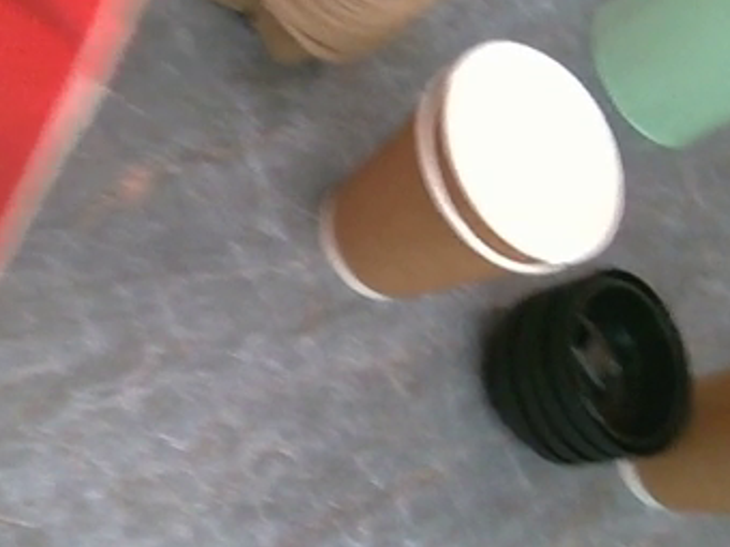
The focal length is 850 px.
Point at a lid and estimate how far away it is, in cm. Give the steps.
Position in the image: (533, 149)
Opposite edges: (479, 46), (586, 259)
Apparent size = √((586 - 479)² + (259 - 46)²) = 238 px
Physical size ≈ 9.0 cm
Depth = focal length × physical size / apparent size = 850 × 9.0 / 238 = 32.1 cm
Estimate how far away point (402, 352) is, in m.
0.402
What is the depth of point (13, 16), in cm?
10.3
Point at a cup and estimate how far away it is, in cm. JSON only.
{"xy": [499, 181], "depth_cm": 30.5}
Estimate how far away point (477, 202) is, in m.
0.298
